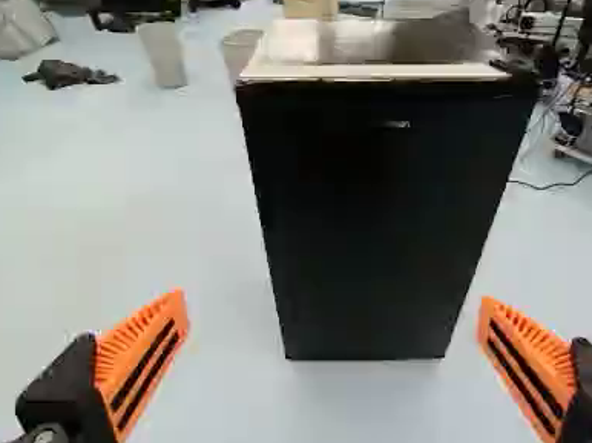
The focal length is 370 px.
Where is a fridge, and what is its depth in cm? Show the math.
Position in the image: (387, 215)
Endpoints: (256, 204), (512, 166)
Size in pixels = √((512 − 256)² + (204 − 166)²) = 259 px
Physical size ≈ 47.1 cm
Depth = focal length × physical size / size in pixels = 370 × 47.1 / 259 = 67.3 cm
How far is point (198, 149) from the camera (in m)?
2.006
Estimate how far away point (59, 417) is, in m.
0.106
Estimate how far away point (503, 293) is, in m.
1.245
